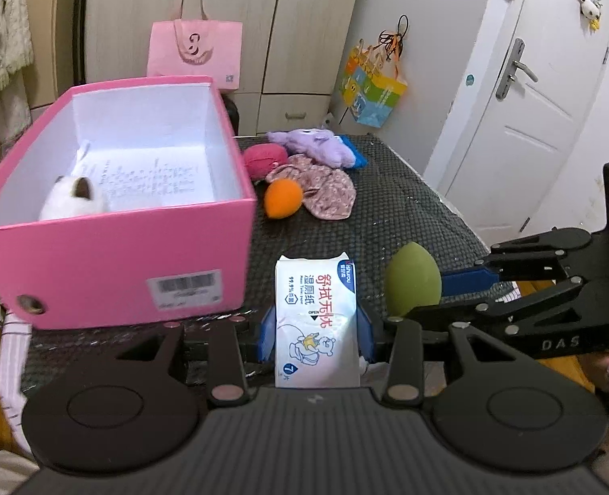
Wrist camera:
> How far is the surface at (346, 46) from me, looking through this camera?
Options: 209.2 cm | 108.7 cm
108.7 cm
> How far is the surface at (123, 310) from me, looking through this camera?
Options: 18.4 cm | 11.6 cm | 29.4 cm | 7.2 cm
18.4 cm
> How far is the surface at (475, 373) from me, looking through this camera?
Options: 2.8 cm | 6.1 cm
6.1 cm
> How far is the surface at (70, 168) from me, looking through this camera?
Options: 59.2 cm | 29.4 cm
29.4 cm
